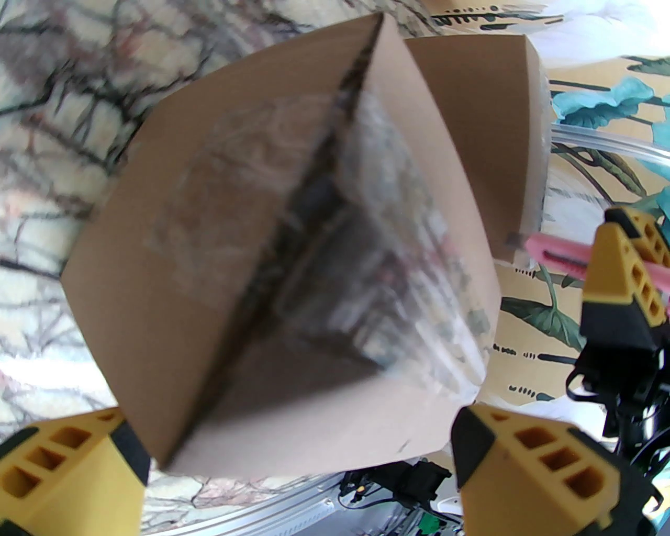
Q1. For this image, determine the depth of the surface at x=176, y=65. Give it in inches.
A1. 7.6 inches

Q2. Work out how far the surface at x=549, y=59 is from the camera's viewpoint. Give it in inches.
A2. 16.1 inches

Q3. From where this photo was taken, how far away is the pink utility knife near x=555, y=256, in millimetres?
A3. 170 millimetres

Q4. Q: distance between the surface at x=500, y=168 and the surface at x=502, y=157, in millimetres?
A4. 10 millimetres

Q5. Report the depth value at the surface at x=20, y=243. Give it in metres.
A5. 0.148 metres

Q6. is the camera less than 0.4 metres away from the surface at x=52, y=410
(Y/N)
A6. Y

